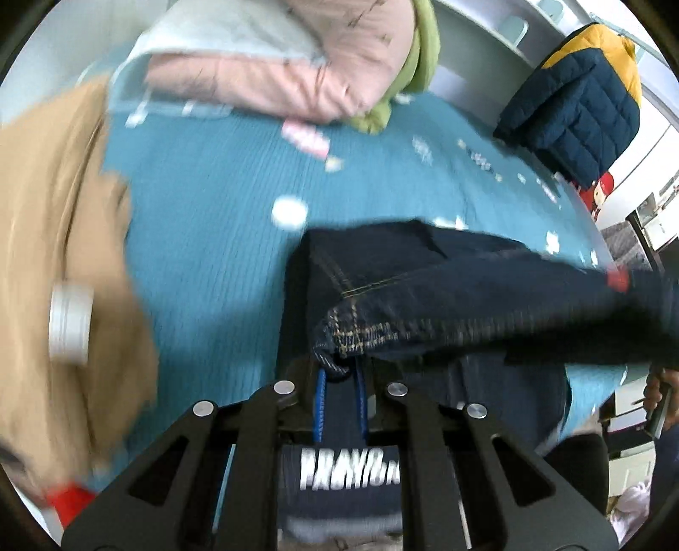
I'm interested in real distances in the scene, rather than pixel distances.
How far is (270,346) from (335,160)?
29.0 centimetres

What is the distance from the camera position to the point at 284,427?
6.3 centimetres

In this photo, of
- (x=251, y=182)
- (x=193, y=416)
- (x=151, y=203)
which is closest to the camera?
(x=193, y=416)

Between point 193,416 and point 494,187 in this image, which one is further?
point 494,187

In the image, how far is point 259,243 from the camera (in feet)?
0.852

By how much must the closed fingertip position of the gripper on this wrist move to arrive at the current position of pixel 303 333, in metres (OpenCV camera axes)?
(-0.029, 0.017, 0.086)

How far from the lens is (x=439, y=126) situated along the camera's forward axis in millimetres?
625

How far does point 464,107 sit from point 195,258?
114.0 centimetres

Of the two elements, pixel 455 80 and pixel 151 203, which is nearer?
pixel 151 203

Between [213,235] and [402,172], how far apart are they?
32.6 centimetres

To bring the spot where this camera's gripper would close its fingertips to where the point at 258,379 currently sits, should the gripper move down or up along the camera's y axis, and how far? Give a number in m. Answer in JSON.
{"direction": "down", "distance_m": 0.054}

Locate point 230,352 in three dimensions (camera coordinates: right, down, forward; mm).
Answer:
(-90, 67, 199)

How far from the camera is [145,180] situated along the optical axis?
24.5cm

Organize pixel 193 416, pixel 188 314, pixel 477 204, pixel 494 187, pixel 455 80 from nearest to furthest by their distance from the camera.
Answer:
pixel 193 416 → pixel 188 314 → pixel 477 204 → pixel 494 187 → pixel 455 80

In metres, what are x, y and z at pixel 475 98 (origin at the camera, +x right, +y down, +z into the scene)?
(0.574, -0.729, 0.791)

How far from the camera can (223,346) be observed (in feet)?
0.651

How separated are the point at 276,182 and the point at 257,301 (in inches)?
6.32

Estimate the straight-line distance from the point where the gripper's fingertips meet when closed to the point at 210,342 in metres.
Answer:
0.128

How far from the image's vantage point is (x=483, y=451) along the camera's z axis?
0.046 metres

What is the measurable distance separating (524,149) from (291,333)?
1.271 m

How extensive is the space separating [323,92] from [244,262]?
291 millimetres

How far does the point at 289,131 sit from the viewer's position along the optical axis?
37.3 centimetres

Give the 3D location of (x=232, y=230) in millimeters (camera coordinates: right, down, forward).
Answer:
(-111, -45, 256)

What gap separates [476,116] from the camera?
860mm

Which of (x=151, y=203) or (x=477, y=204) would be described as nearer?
(x=151, y=203)

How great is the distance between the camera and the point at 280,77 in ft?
1.014

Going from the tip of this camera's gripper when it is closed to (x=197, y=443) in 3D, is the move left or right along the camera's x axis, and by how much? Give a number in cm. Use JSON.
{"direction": "left", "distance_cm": 3.6}
